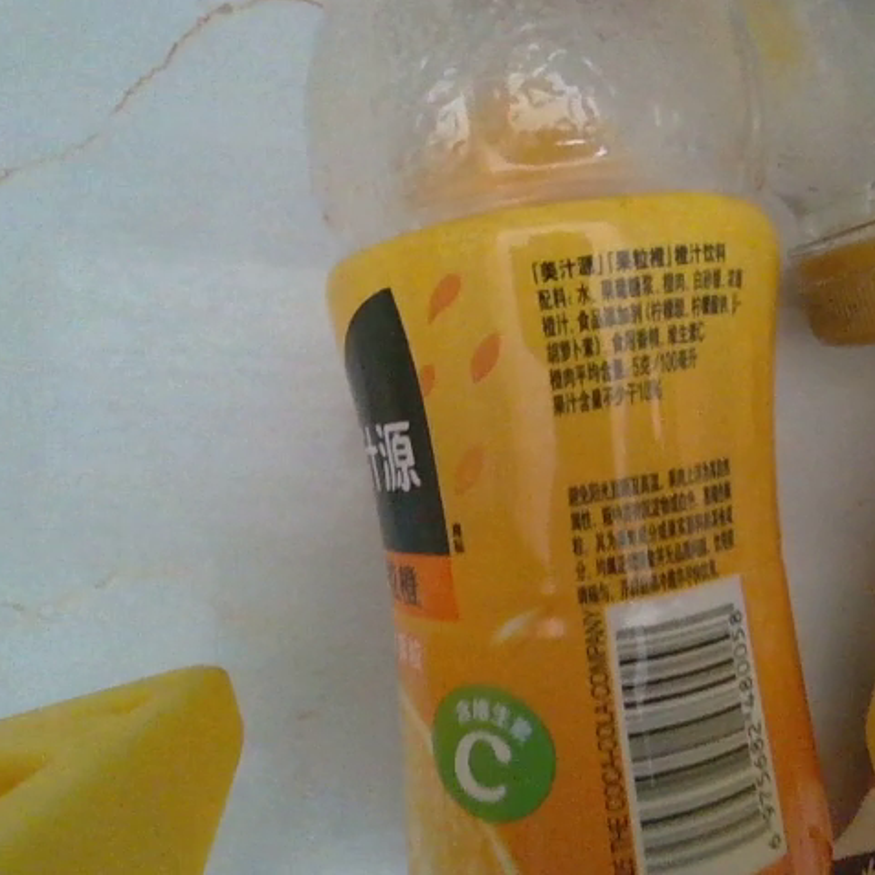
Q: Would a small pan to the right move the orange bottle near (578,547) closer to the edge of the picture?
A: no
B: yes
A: A
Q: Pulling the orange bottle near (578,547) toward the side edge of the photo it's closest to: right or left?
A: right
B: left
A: A
